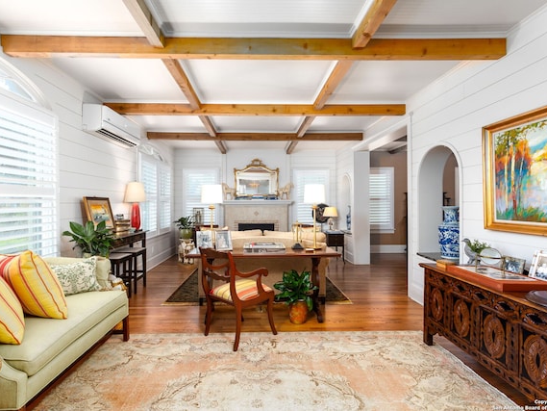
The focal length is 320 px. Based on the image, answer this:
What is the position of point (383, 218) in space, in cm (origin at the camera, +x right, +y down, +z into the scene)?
(276, 34, 822)

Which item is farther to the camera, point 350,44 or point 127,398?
point 350,44

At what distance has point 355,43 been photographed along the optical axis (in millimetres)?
2631

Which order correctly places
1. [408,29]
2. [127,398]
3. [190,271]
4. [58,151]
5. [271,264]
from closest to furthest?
1. [127,398]
2. [408,29]
3. [58,151]
4. [271,264]
5. [190,271]

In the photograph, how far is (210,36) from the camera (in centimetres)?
270

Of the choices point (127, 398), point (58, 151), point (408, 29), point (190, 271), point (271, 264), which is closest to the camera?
point (127, 398)

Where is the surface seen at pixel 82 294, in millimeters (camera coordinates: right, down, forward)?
(-1645, 760, 2749)

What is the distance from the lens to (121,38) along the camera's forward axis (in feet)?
8.73

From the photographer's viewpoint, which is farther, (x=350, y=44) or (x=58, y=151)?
(x=58, y=151)

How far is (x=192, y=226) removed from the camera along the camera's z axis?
7600mm

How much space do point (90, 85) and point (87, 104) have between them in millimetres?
234

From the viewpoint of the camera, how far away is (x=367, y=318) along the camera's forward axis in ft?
11.9

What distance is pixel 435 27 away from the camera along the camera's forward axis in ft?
8.71

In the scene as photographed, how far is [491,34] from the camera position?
109 inches

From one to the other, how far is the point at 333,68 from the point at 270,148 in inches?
190

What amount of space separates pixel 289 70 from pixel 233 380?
2.94 metres

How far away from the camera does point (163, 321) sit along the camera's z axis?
3.48 meters

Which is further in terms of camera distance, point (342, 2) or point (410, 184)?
point (410, 184)

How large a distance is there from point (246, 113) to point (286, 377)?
3.41 m

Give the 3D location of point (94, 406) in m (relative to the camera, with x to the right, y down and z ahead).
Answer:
(-1.14, 1.28, 2.03)

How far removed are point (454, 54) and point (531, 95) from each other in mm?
669

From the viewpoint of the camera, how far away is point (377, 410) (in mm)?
2031

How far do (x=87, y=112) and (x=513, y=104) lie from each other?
14.6 feet
